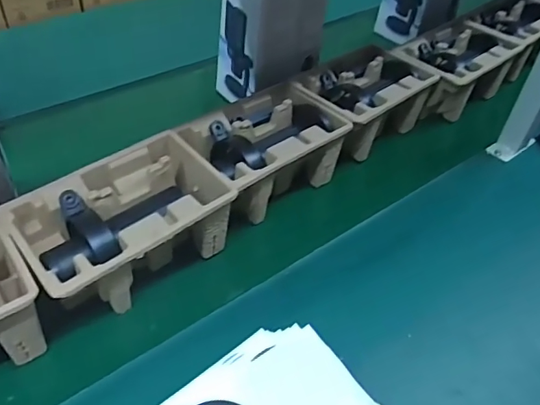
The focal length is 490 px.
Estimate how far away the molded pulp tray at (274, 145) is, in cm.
70.5
